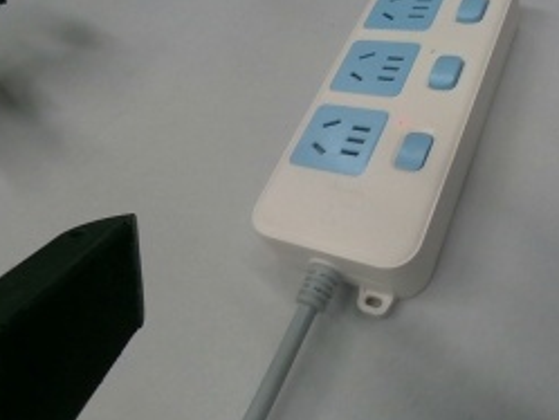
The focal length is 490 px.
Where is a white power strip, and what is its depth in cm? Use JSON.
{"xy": [355, 201], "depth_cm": 18.2}
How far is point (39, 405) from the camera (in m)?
0.065
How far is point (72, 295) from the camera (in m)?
0.072
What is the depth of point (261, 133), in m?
0.262
